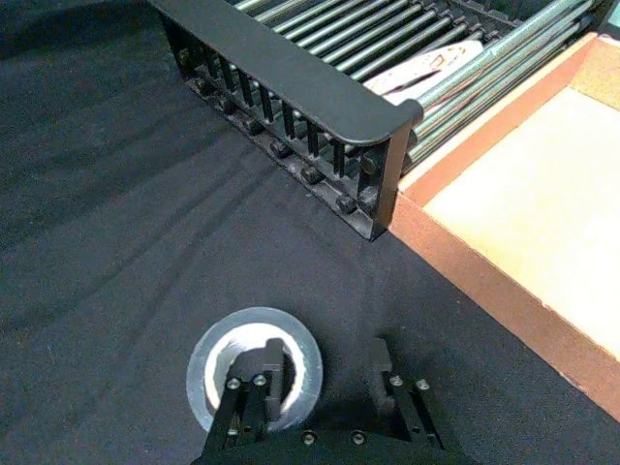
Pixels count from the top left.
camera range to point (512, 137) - 0.254 m
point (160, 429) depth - 0.175 m
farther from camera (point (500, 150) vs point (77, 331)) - point (500, 150)
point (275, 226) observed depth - 0.231 m
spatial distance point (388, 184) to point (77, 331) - 0.181 m
